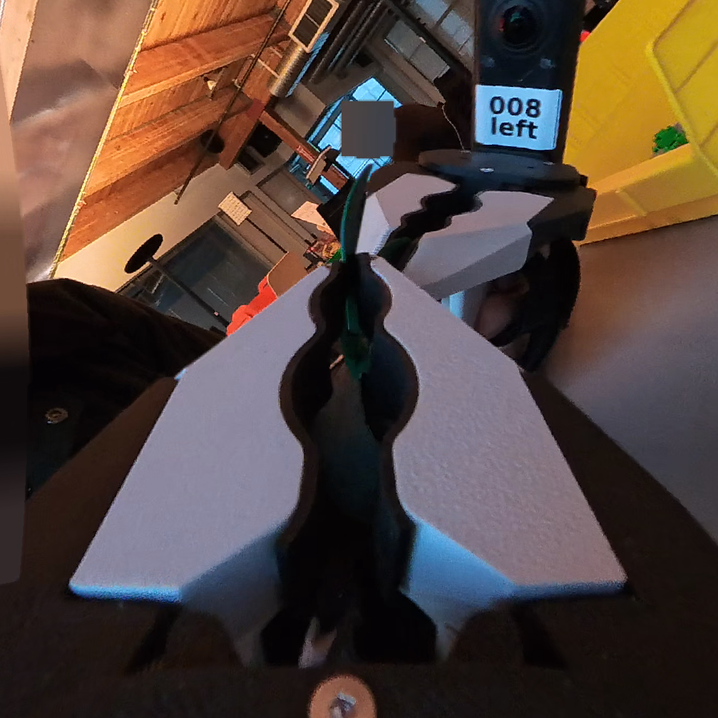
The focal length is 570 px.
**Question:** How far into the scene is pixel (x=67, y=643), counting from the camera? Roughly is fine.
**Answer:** 62 millimeters

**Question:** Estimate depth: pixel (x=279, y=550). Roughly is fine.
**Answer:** 72 millimeters

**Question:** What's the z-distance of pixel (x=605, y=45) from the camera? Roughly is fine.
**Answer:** 451 millimeters

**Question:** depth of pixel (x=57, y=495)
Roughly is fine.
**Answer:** 77 millimeters

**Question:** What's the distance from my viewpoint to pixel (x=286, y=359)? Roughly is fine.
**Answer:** 99 millimeters

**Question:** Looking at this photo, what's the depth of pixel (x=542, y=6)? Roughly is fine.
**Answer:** 224 millimeters

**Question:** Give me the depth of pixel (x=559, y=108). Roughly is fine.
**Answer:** 253 millimeters

